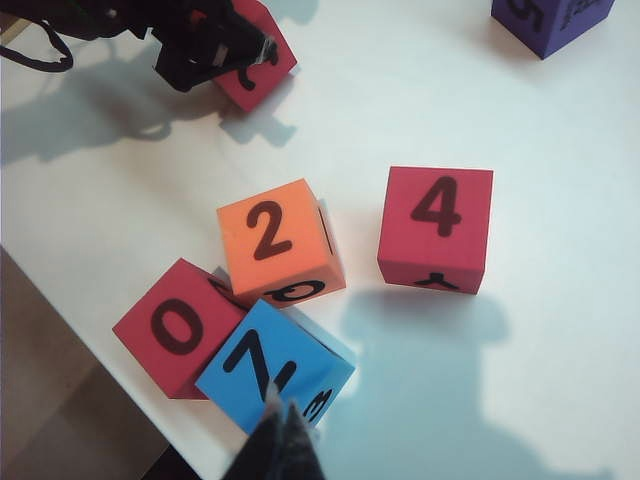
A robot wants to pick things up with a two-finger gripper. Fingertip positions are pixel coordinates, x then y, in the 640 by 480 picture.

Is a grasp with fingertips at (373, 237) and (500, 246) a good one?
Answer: Yes

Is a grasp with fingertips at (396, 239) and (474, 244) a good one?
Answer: No

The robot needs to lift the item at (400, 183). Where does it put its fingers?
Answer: [[368, 229], [506, 242]]

